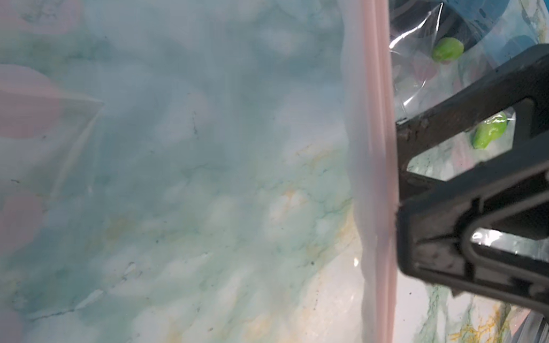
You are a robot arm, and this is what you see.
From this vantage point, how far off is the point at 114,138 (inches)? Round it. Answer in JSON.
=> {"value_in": 8}
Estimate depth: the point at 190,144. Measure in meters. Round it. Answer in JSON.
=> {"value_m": 0.22}
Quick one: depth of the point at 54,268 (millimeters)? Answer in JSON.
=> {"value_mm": 182}
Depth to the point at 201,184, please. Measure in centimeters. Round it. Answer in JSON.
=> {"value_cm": 21}
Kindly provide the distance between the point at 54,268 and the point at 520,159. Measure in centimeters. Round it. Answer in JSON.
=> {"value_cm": 19}
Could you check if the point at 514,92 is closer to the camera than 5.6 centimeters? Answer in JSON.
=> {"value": false}
